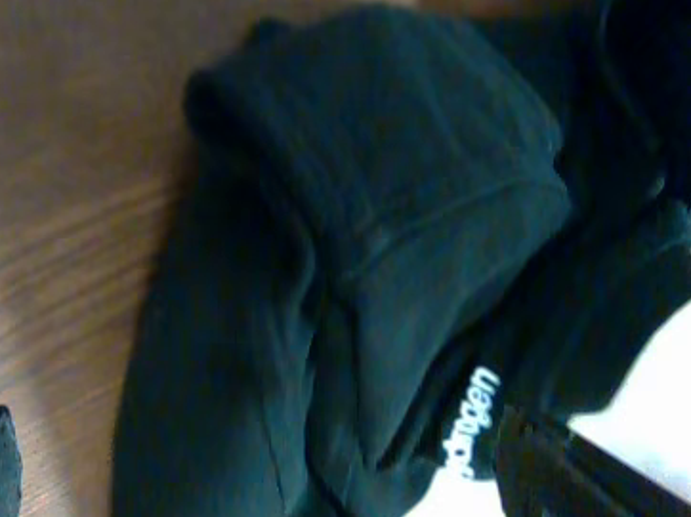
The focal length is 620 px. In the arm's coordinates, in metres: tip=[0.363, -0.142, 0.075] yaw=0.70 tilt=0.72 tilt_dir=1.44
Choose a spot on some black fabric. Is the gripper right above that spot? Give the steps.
Black fabric: at (474, 176)
Going straight down, the gripper lands at: (82, 340)
Error right in the picture ≈ 0.083 m
Error up in the picture ≈ 0.045 m
Picture right, in the arm's axes = (cos(yaw), sin(yaw)) = (cos(0.70), sin(0.70)) = (0.765, 0.644)
Picture up, in the arm's axes = (-sin(yaw), cos(yaw)) = (-0.644, 0.765)
Move = error right * picture right + error up * picture up = 0.083 * (0.765, 0.644) + 0.045 * (-0.644, 0.765) = (0.035, 0.088) m
Target = tip + move = (0.363, -0.142) + (0.035, 0.088) = (0.398, -0.054) m
Length of the move = sqrt(0.035^2 + 0.088^2) = 0.095 m
Lined up (within 0.02 m)? 0.095 >= 0.02, so no
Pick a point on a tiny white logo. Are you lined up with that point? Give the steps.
Tiny white logo: at (474, 422)
Going straight down, the gripper lands at: (82, 340)
Error right in the picture ≈ 0.103 m
Error up in the picture ≈ -0.025 m
Picture right, in the arm's axes = (cos(yaw), sin(yaw)) = (cos(0.70), sin(0.70)) = (0.765, 0.644)
Picture up, in the arm's axes = (-sin(yaw), cos(yaw)) = (-0.644, 0.765)
Move = error right * picture right + error up * picture up = 0.103 * (0.765, 0.644) + (-0.025) * (-0.644, 0.765) = (0.095, 0.047) m
Target = tip + move = (0.363, -0.142) + (0.095, 0.047) = (0.458, -0.095) m
Length of the move = sqrt(0.095^2 + 0.047^2) = 0.106 m
Lined up (within 0.02 m)? 0.106 >= 0.02, so no
